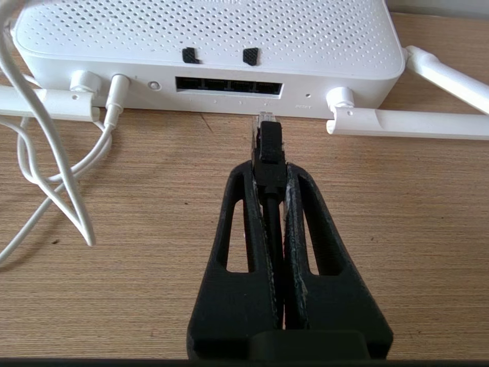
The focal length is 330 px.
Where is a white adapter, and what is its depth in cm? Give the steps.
Pixel: (324, 41)
Endpoints: (24, 59), (404, 59)
Size in pixels = 404 - 24 = 380 px
True size ≈ 18.9 cm
Depth = focal length · true size / size in pixels = 330 · 18.9 / 380 = 16.4 cm
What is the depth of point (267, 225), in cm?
10.5
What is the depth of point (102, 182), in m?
0.16
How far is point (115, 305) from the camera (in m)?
0.14
